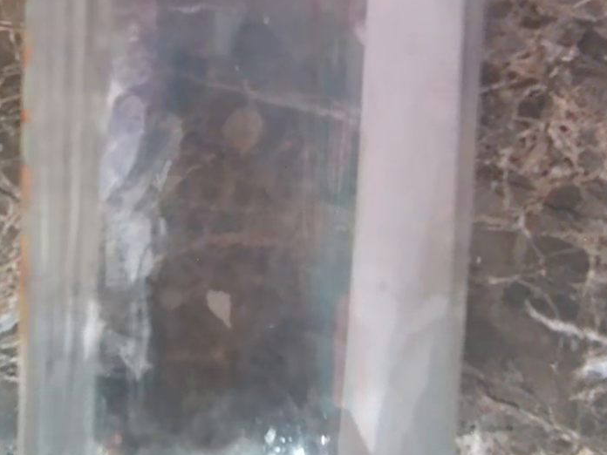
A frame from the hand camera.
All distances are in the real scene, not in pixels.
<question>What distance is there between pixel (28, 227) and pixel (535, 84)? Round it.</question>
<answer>12cm</answer>
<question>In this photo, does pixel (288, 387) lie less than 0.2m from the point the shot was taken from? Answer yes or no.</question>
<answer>Yes</answer>
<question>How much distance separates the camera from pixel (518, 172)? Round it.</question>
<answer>14cm</answer>
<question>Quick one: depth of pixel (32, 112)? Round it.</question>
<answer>12cm</answer>
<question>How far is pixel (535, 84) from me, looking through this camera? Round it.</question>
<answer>14cm</answer>
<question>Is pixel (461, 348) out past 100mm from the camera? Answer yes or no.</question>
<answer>Yes</answer>
